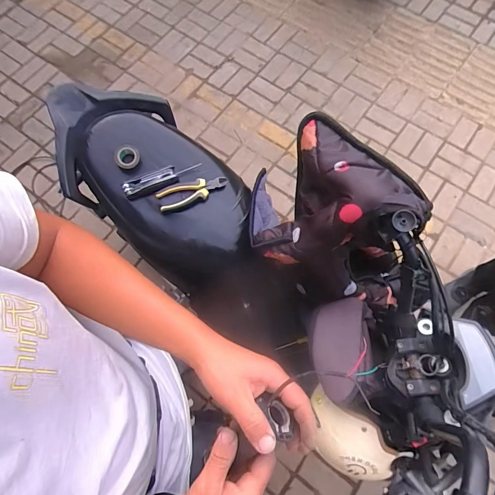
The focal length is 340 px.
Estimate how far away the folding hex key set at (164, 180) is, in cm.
73.5
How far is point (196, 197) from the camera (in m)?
0.727
